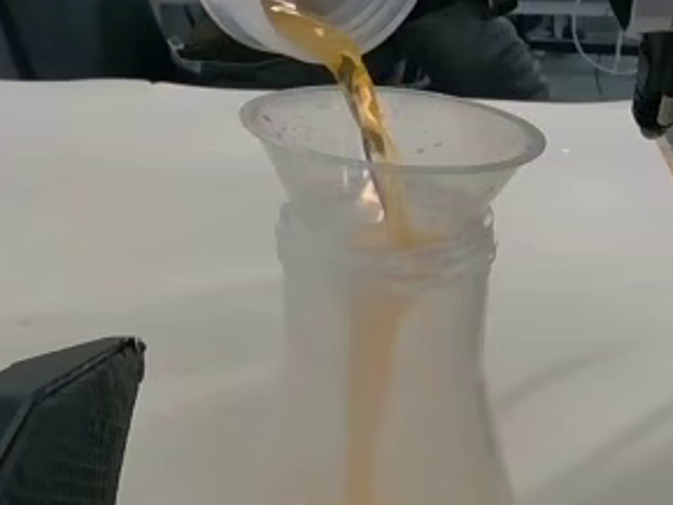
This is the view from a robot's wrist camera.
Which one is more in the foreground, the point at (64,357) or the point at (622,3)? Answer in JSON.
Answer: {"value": "point at (64,357)"}
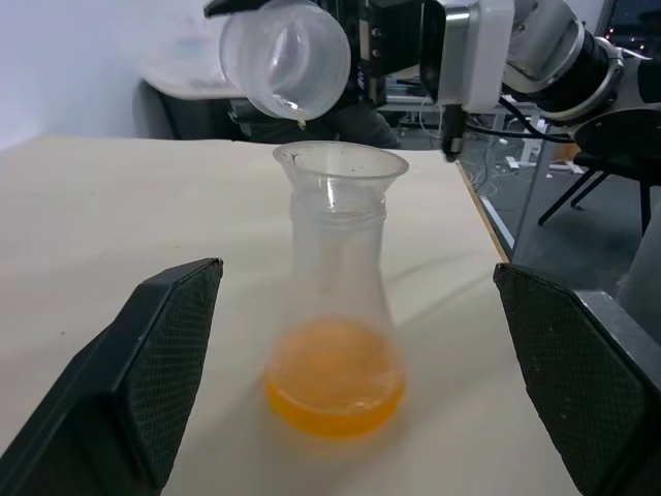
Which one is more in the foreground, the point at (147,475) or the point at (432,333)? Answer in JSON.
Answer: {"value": "point at (147,475)"}
